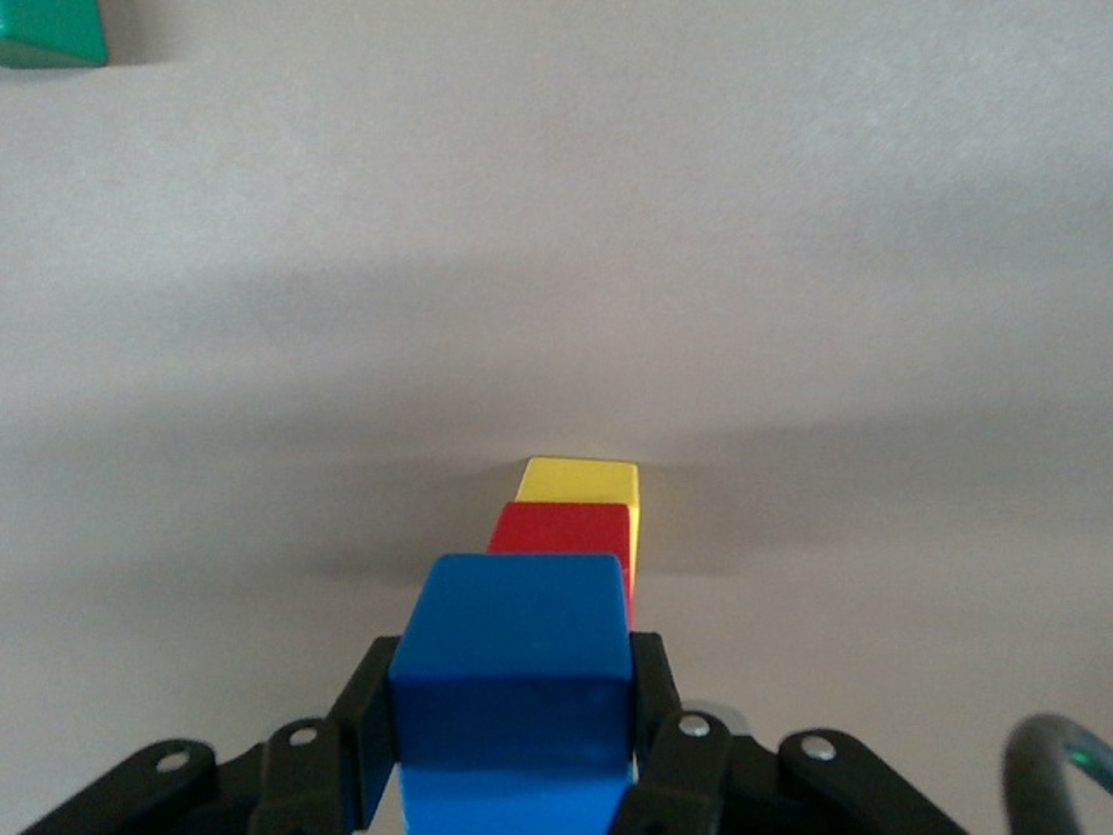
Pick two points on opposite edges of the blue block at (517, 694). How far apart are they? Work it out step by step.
True size ≈ 4.7 cm
Edges: (390, 694), (630, 694)
Size in the image = 630 − 390 = 240 px
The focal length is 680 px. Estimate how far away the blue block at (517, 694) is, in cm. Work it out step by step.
Distance from the camera = focal length × true size ÷ size in the image = 680 × 4.7 ÷ 240 = 13.3 cm
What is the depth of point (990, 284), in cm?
27.0
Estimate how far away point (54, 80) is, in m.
0.28
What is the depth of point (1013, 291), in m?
0.27
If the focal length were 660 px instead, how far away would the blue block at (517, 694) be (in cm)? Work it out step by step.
Distance from the camera = focal length × true size ÷ size in the image = 660 × 4.7 ÷ 240 = 12.9 cm
